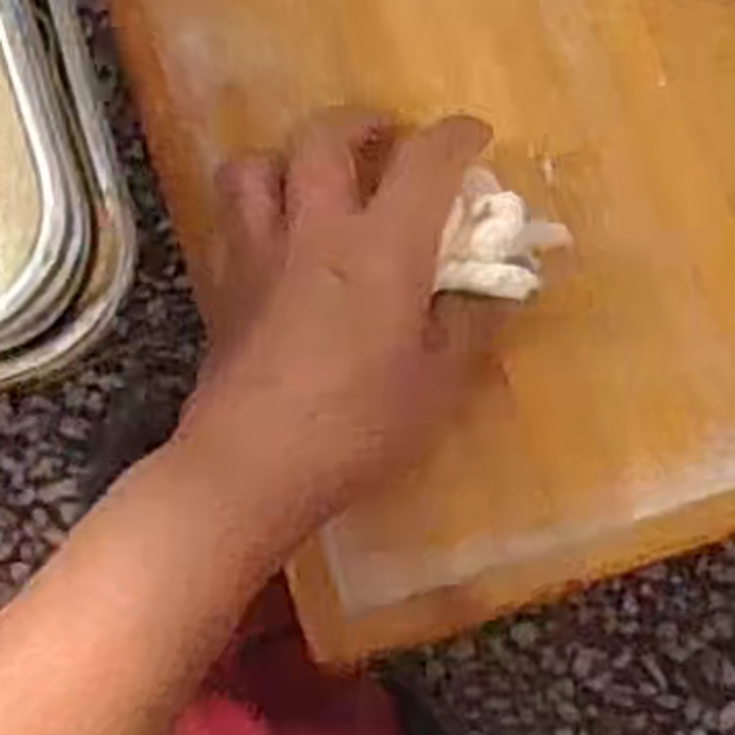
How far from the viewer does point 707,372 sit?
1.471ft

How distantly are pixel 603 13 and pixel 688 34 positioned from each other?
3.0 centimetres

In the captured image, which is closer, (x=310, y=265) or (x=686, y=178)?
(x=310, y=265)

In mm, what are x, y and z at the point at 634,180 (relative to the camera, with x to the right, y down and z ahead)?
(93, -65, 459)

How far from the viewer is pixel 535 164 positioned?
459mm

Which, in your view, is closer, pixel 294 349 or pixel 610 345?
pixel 294 349

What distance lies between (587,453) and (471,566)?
0.177 ft

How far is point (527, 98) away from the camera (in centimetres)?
46.3

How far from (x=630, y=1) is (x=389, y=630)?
0.764 feet

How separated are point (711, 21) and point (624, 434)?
14.8 centimetres

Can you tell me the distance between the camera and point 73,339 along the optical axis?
36.2 centimetres

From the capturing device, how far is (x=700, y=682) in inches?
26.03

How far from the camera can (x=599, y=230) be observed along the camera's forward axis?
45.7cm

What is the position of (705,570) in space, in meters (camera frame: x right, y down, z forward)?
(0.167, 0.100, 0.669)

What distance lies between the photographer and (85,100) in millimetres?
372

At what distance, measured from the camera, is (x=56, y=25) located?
376 millimetres

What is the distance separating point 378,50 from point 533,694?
34.4 cm

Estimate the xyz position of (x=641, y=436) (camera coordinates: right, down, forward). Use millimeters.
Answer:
(91, 23, 446)

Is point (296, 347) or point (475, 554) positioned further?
point (475, 554)

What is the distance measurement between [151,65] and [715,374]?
220mm

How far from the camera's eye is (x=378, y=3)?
471 millimetres
